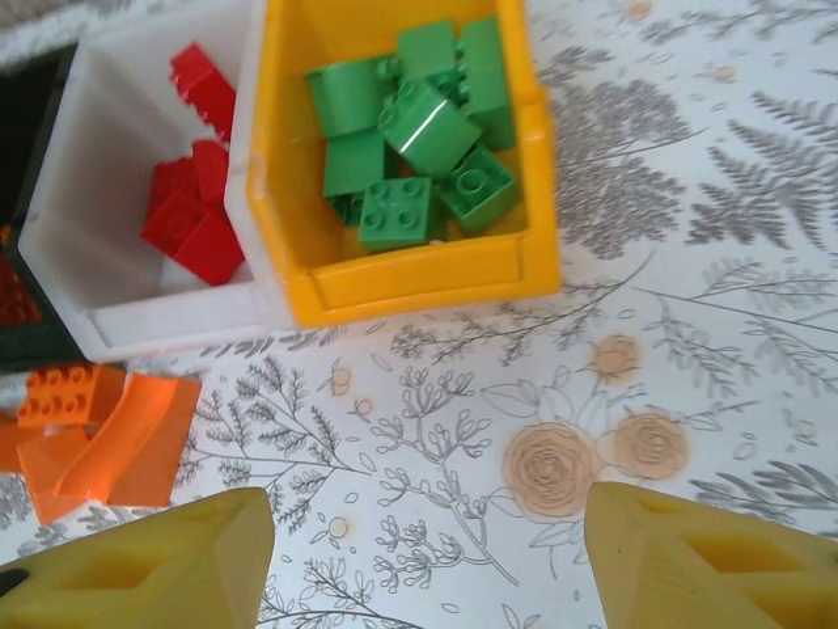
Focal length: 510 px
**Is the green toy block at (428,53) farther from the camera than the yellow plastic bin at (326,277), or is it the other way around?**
The green toy block.

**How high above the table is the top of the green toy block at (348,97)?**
0.06 m.

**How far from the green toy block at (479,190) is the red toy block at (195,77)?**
0.16 m.

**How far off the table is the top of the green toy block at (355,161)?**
0.04 m.

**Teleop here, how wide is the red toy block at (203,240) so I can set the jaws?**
0.03 m.

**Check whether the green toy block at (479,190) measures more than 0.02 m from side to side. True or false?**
True.

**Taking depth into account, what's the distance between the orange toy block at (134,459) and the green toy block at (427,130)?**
0.21 m.

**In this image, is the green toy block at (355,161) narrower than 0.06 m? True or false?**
True.

